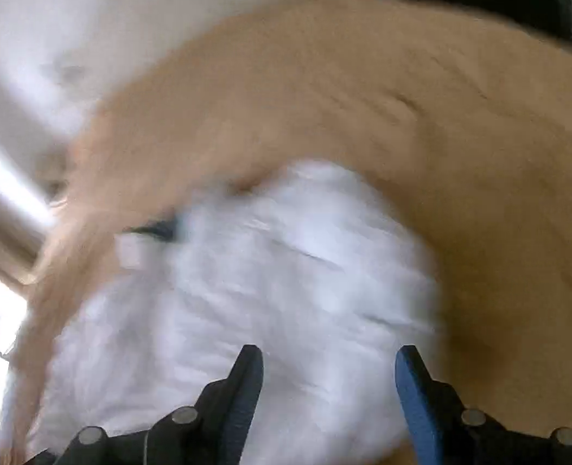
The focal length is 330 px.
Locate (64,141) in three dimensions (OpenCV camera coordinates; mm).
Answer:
(-1477, -638, 1818)

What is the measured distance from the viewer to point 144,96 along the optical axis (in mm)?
1487

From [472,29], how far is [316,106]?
16.06 inches

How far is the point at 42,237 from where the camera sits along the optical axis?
75.74 inches

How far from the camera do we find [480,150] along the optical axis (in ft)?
1.187

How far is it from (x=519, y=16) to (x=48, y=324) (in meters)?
2.014

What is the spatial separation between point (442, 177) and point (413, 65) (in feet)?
1.023

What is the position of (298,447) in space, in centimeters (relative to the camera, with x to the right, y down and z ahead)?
(0.6, 16.3, 21.8)

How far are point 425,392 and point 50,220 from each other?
95.67 inches

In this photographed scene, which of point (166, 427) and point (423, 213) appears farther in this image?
point (423, 213)

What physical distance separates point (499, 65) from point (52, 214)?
7.799 ft

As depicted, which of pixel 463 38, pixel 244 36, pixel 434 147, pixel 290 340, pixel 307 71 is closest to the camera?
pixel 290 340

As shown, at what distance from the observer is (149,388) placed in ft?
1.135

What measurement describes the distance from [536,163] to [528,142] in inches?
1.55

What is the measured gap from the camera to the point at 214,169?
635mm

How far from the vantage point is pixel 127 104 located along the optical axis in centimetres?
153.1

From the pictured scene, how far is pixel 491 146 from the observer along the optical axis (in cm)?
35.7

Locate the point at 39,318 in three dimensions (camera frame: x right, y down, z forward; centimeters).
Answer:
(-67.6, 20.3, 70.6)

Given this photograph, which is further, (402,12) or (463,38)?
(402,12)

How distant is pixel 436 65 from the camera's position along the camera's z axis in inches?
20.23

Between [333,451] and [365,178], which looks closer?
[333,451]

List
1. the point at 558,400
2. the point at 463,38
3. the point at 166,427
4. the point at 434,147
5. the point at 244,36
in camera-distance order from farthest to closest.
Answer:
the point at 244,36 → the point at 463,38 → the point at 434,147 → the point at 558,400 → the point at 166,427

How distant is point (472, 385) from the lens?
216 millimetres
